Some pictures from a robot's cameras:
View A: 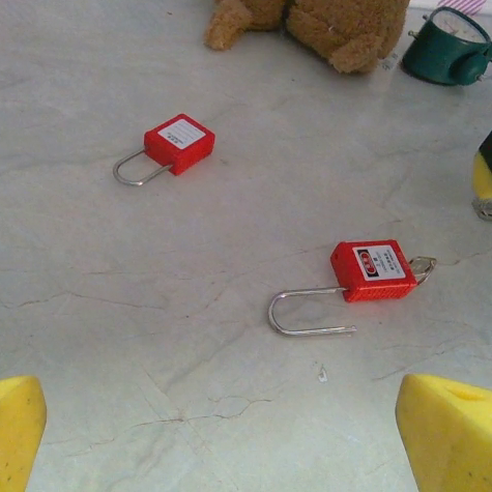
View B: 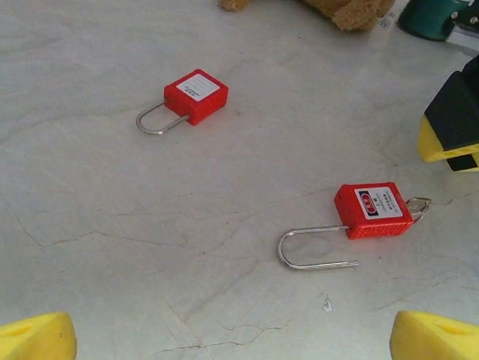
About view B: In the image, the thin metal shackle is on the left.
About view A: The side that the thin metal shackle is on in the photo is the left.
